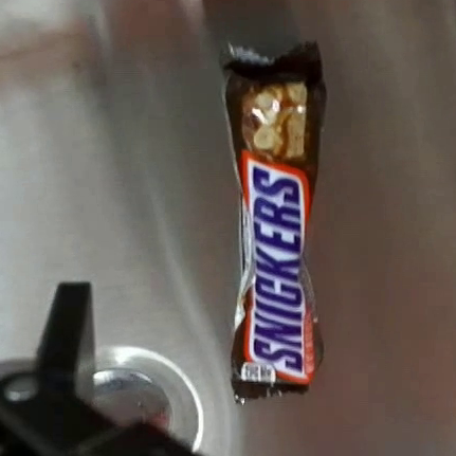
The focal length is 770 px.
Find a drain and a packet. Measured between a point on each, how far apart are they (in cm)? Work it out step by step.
Drain: pixel (148, 391), depth ≈ 31.3 cm
Packet: pixel (278, 260), depth ≈ 27.0 cm
Offset across the image ≈ 7.2 cm
Depth offset = 31.3 - 27.0 = 4.3 cm
Distance = sqrt(offset across the image^2 + depth offset^2) = sqrt(7.2^2 + 4.3^2) = 8.4 cm
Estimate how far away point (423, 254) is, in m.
0.285
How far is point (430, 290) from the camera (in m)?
0.289
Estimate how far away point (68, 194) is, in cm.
28.8
